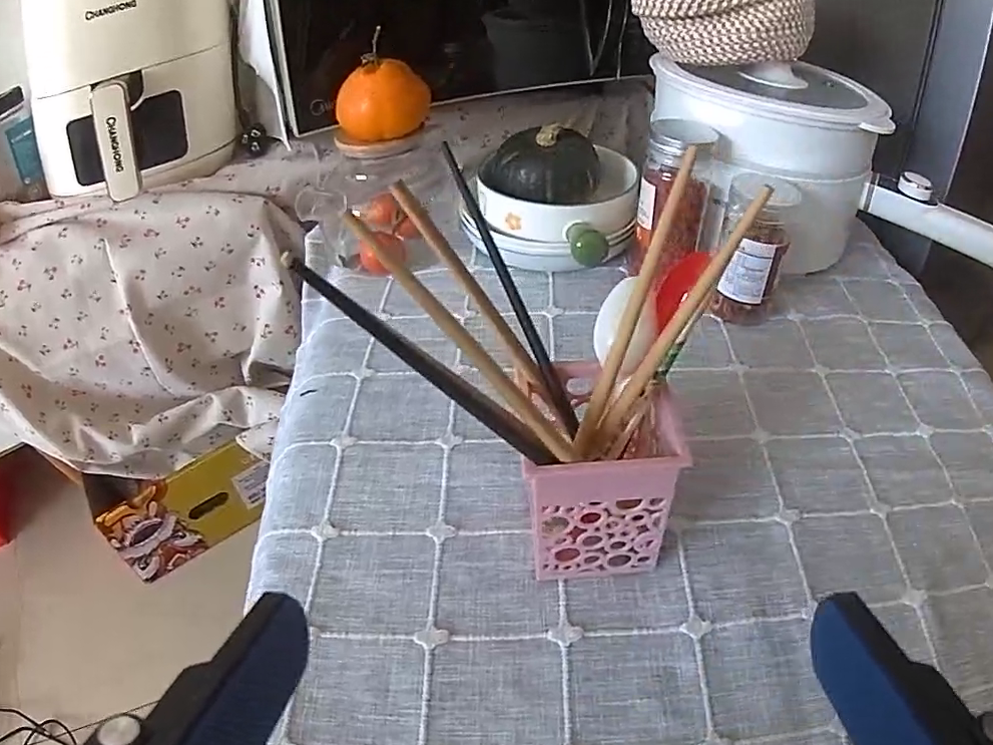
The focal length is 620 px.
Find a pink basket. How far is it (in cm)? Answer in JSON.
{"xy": [597, 517], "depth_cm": 30.0}
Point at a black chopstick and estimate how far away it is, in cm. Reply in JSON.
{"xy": [425, 364], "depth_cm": 21.6}
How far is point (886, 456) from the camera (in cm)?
40.3
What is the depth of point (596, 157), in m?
0.527
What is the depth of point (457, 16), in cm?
50.2
